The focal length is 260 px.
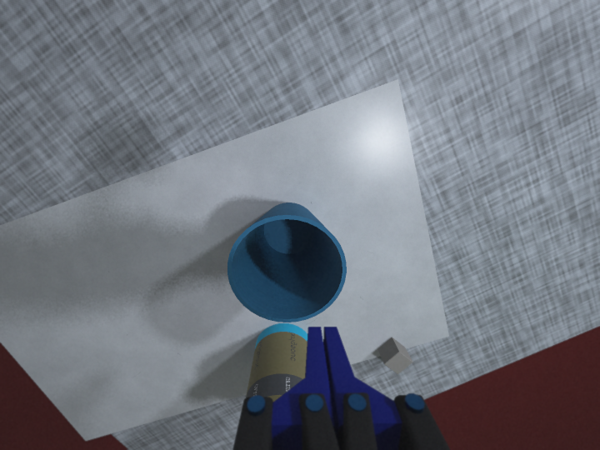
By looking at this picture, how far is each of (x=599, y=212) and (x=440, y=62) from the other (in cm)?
24.8

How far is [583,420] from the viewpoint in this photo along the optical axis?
1.430 meters

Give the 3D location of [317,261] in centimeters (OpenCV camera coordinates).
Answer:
(1.6, 3.4, 24.2)

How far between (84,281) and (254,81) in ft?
0.937

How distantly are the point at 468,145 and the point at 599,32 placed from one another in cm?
14.0

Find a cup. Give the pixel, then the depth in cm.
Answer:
(287, 265), 26.1 cm

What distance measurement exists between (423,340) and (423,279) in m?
0.088

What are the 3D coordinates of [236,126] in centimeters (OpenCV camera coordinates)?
(-6.1, -9.5, 24.7)

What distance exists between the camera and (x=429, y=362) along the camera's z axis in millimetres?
340

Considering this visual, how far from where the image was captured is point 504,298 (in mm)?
313

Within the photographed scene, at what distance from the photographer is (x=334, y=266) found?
0.203 m

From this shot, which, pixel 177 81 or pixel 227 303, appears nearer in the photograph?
pixel 177 81

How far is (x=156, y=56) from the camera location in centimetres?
22.8

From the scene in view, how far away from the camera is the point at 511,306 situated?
317 mm

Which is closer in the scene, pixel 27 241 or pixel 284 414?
pixel 284 414

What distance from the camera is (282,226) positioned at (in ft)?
0.890

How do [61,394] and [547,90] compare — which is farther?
[61,394]

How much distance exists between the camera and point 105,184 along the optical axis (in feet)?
0.854

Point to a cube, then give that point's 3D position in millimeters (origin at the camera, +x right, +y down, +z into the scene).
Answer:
(395, 356), at (112, 154, 301)
